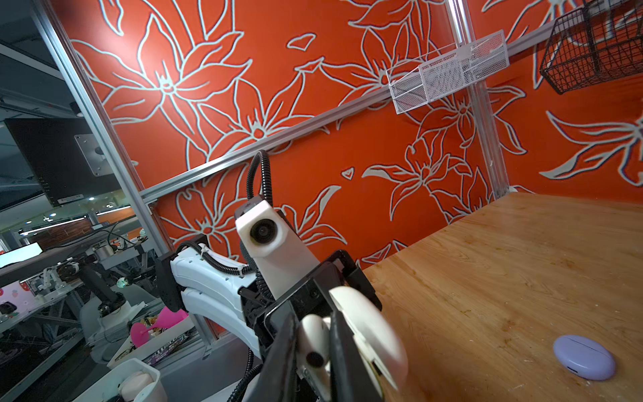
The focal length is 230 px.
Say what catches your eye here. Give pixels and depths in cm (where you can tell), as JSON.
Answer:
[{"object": "cream-white earbud", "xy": [313, 334], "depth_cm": 8.8}, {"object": "shut lavender case", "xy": [583, 357]}]

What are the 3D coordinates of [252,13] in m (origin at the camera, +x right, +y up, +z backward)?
(-0.162, 0.448, -0.597)

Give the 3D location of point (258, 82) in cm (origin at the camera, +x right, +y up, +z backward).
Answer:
(-15.2, 28.6, -61.7)

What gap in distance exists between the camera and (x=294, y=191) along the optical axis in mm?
662

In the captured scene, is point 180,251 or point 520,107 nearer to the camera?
point 180,251

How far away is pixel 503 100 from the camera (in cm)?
67.8

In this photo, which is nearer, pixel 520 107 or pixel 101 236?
pixel 520 107

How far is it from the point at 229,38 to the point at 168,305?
61.1cm

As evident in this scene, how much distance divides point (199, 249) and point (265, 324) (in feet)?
1.045

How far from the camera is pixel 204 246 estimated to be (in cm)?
44.5

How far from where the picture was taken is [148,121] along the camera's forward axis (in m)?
0.580

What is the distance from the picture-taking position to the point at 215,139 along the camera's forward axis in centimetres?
61.2

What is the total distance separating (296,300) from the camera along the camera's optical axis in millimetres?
182

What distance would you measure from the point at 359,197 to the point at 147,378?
26.47 inches

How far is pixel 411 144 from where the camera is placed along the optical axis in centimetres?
72.0

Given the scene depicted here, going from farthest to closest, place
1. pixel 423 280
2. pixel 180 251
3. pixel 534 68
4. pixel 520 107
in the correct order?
pixel 520 107, pixel 534 68, pixel 423 280, pixel 180 251

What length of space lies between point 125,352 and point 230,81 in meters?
0.867

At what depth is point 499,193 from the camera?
0.778 m
